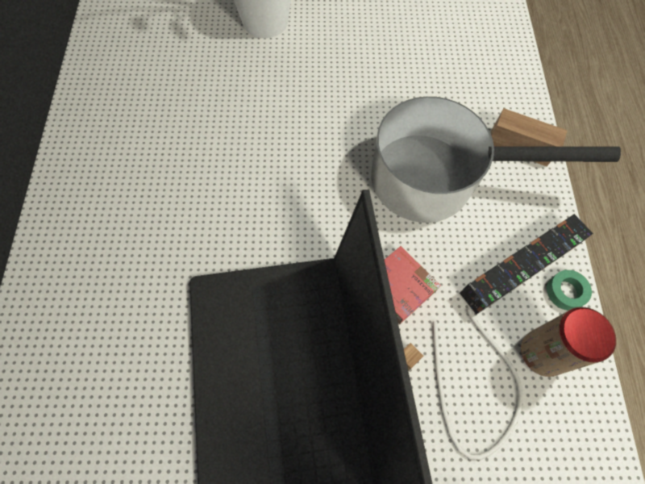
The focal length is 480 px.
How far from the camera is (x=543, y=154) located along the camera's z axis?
67.8cm

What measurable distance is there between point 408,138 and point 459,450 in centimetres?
48.2

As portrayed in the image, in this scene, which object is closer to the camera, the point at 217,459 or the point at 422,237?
the point at 217,459

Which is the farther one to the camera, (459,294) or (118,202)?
(118,202)

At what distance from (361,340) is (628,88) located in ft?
6.337

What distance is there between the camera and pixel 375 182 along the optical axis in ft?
2.460

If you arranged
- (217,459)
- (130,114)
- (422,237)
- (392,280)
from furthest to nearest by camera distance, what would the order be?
(130,114)
(422,237)
(392,280)
(217,459)

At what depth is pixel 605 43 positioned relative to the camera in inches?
79.49

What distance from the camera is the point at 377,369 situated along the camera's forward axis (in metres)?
0.527

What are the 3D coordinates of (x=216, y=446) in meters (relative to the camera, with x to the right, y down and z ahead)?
(-0.133, 0.257, 0.602)

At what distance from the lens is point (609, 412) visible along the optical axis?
640 millimetres

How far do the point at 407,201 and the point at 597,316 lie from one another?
283 millimetres

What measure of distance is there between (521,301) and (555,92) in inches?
60.13

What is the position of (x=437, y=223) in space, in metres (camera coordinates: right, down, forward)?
(0.179, -0.030, 0.748)

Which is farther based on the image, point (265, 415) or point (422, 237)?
point (422, 237)

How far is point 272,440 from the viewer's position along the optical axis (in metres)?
0.606

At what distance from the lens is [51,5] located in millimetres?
824

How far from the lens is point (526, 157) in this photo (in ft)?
2.245

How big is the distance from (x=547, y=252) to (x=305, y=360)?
375 millimetres

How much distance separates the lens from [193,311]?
0.671 meters

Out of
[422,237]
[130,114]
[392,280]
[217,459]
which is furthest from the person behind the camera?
[130,114]

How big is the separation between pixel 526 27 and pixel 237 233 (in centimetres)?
68.2

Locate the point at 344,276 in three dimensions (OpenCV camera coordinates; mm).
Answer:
(30, 46, 648)
